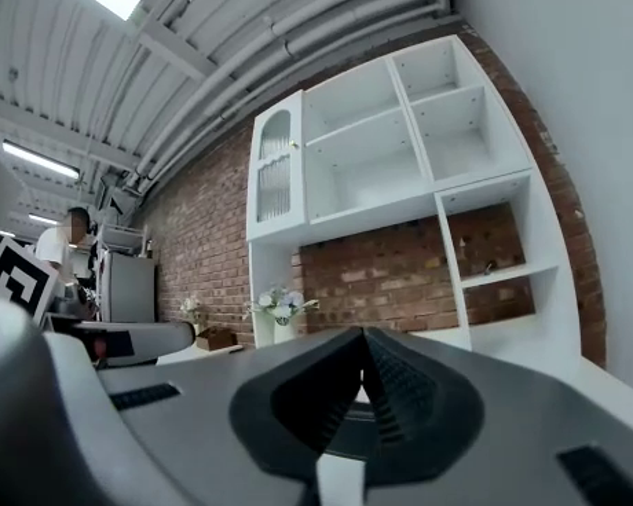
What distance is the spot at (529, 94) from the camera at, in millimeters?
About 452 mm.
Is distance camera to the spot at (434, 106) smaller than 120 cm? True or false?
True.
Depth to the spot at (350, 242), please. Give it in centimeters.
About 92.2 cm.
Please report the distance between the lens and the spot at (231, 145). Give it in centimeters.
About 162.6 cm.
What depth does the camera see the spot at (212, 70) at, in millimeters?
About 1317 mm.
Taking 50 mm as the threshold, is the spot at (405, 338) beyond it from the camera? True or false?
True.
